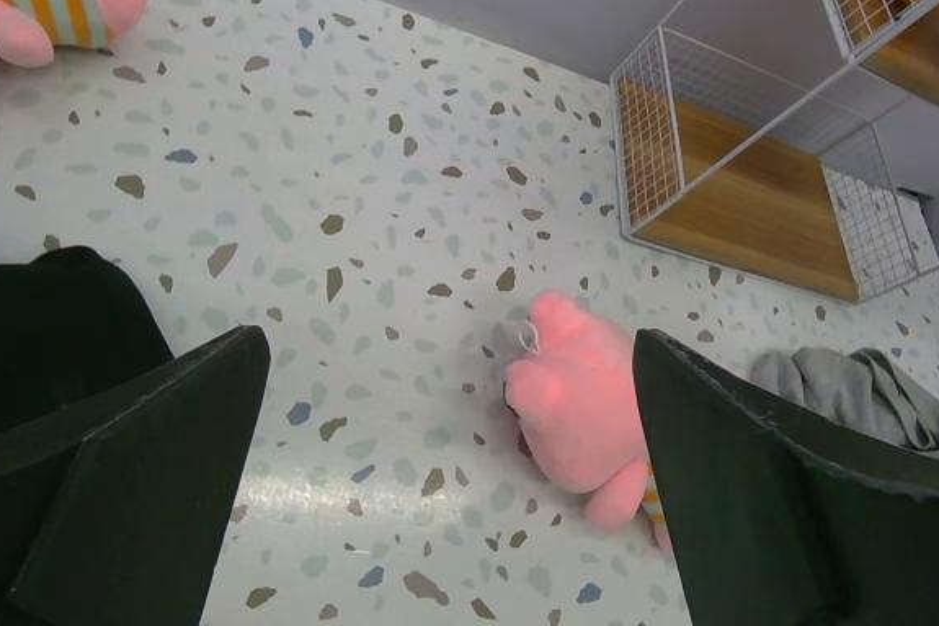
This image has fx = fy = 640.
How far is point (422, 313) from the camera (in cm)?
45.5
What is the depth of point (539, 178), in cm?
56.4
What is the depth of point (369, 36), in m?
0.552
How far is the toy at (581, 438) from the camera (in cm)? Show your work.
Physical size ≈ 15.3 cm
Edges: (554, 292), (598, 525)
Size in pixels = √((598 - 554)² + (525 - 292)²) = 237 px
Distance from the camera = focal length · physical size / size in pixels = 640 · 15.3 / 237 = 41.3 cm
